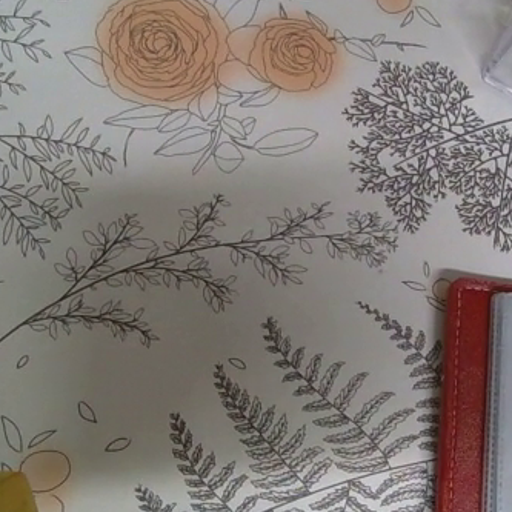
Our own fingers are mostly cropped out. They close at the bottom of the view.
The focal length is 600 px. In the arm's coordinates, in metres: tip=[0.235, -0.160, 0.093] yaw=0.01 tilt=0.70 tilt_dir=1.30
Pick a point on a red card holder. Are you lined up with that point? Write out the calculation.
Red card holder: pixel (460, 498)
Spot straight below the gripper: (267, 456)
Offset right in the image ~ 0.056 m
Offset up in the image ~ -0.014 m
Image right, in the arm's axes = (cos(yaw), sin(yaw)) = (cos(0.01), sin(0.01)) = (1.000, 0.010)
Image up, in the arm's axes = (-sin(yaw), cos(yaw)) = (-0.010, 1.000)
Move = offset right * image right + offset up * image up = 0.056 * (1.000, 0.010) + (-0.014) * (-0.010, 1.000) = (0.056, -0.013) m
Goal = tip + move = (0.235, -0.160) + (0.056, -0.013) = (0.291, -0.173) m
Length of the move = sqrt(0.056**2 + (-0.013)**2) = 0.057 m
Lined up (within 0.02 m)? 0.057 >= 0.02, so no
